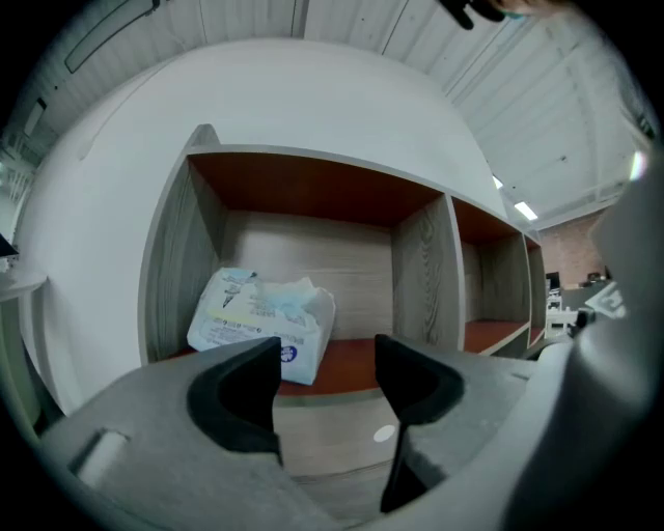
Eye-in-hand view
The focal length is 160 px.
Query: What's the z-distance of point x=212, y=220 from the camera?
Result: 18.3 centimeters
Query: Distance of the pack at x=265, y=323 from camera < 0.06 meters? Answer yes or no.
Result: no
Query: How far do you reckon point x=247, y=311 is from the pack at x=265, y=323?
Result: 2.2 centimeters
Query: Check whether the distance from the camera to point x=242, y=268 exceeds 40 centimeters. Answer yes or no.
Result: no
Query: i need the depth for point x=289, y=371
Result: 11.2 centimeters
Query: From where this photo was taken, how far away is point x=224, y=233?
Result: 22.3 centimeters
